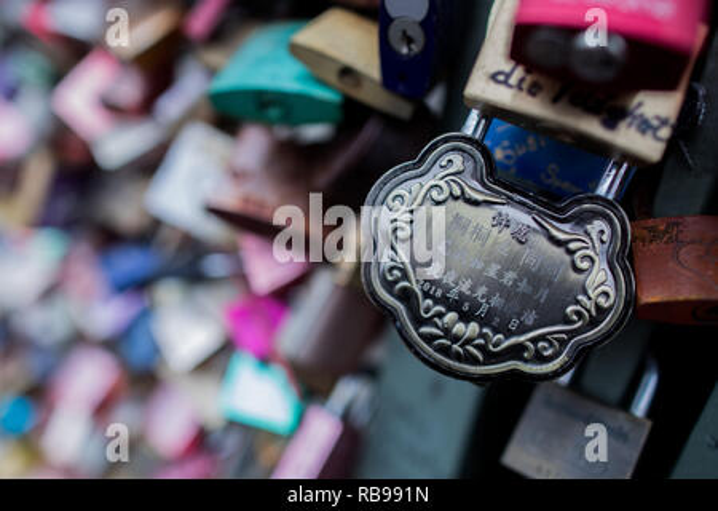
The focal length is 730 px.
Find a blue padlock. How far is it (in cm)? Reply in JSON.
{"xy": [543, 162], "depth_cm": 18.0}
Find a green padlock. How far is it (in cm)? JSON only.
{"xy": [273, 83], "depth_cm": 21.0}
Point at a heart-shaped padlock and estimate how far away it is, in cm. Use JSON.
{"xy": [497, 264], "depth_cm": 16.2}
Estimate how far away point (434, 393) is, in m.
0.236
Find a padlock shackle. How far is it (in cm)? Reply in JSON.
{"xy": [645, 390], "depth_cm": 19.7}
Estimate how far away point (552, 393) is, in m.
0.202
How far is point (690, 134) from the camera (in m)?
0.181
